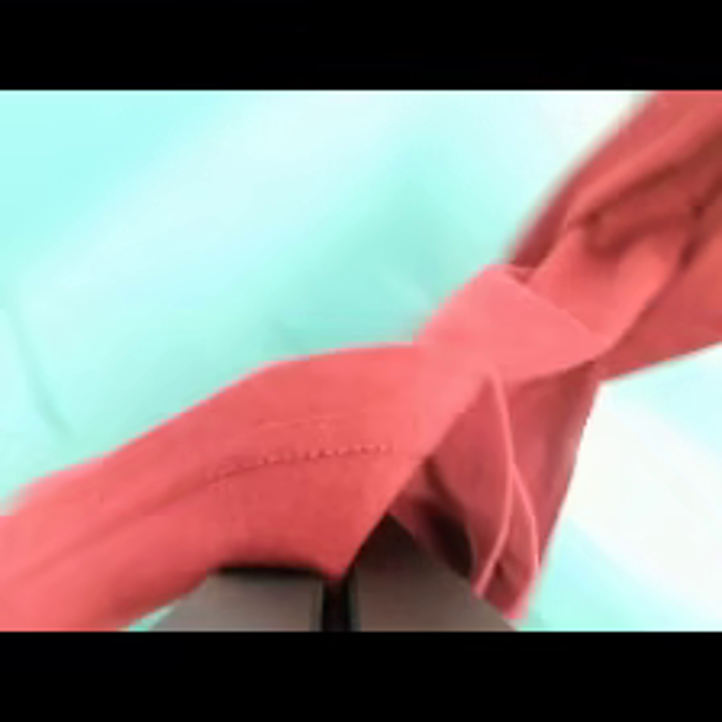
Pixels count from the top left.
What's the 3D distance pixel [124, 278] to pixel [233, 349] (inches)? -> Approximately 4.3 inches
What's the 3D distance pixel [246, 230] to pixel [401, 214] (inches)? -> Approximately 5.2 inches
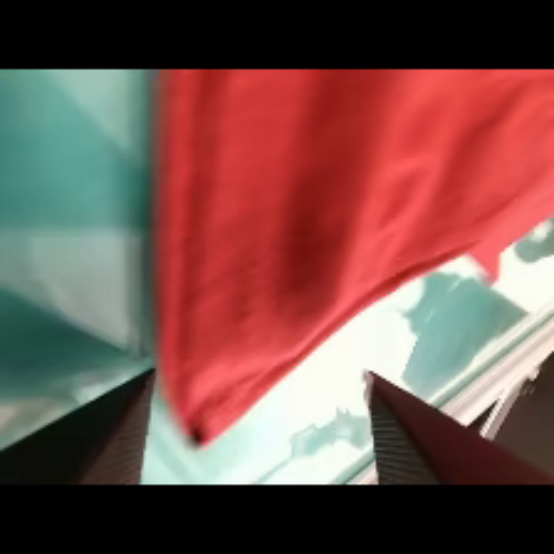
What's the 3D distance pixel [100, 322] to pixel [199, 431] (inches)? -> Approximately 2.9 inches
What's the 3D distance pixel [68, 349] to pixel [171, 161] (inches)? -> Approximately 2.2 inches
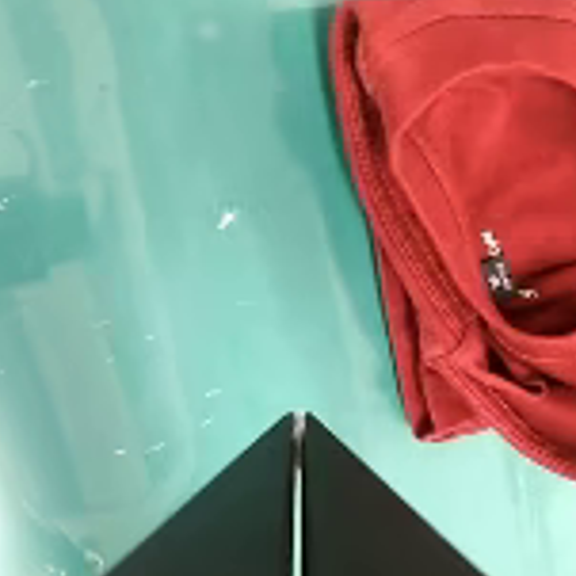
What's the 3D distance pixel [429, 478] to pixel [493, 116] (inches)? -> Approximately 5.9 inches
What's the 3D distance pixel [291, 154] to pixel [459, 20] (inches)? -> Approximately 2.8 inches
